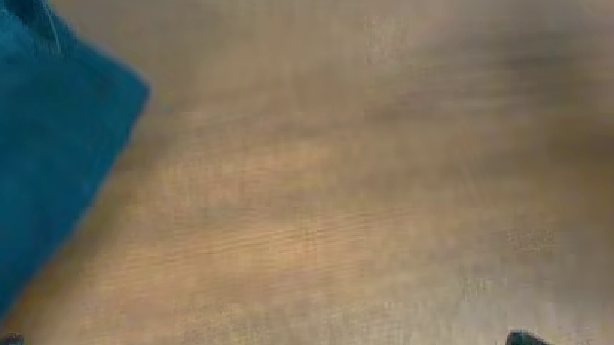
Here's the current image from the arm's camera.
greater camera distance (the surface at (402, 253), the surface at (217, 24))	the surface at (217, 24)
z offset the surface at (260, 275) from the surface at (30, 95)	1.9 inches
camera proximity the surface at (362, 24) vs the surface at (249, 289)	the surface at (249, 289)
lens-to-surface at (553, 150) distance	12.8 inches
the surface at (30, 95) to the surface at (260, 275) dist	5.8 inches
